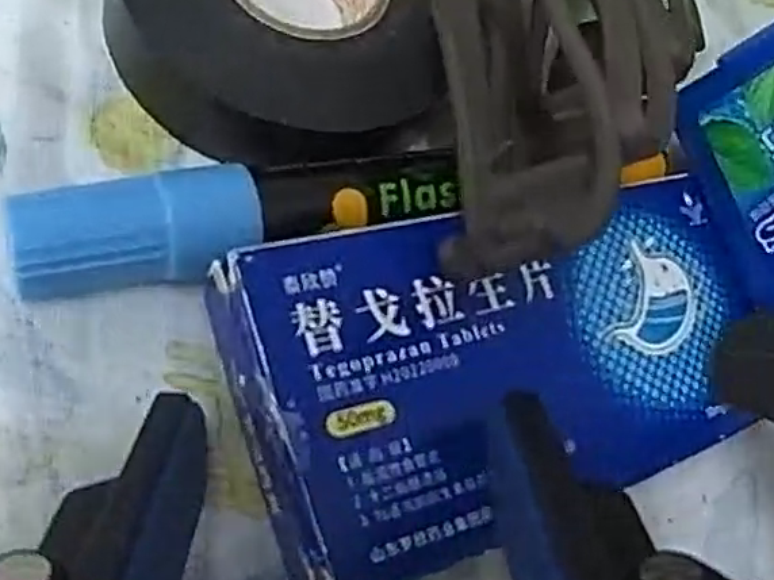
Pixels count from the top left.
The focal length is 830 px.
Query: will need to grip the blue cap @ (163, 223), how wide is it
Result: 1.6 centimetres
Query: what is distance between the smaller blue box @ (372, 371) and the blue cap @ (163, 223)
A. 3.9 centimetres B. 2.5 centimetres
Result: A. 3.9 centimetres
Query: What is the longest dimension of the blue cap @ (163, 223)?
A. 1.8 centimetres B. 5.7 centimetres C. 2.7 centimetres D. 3.9 centimetres
Result: D. 3.9 centimetres
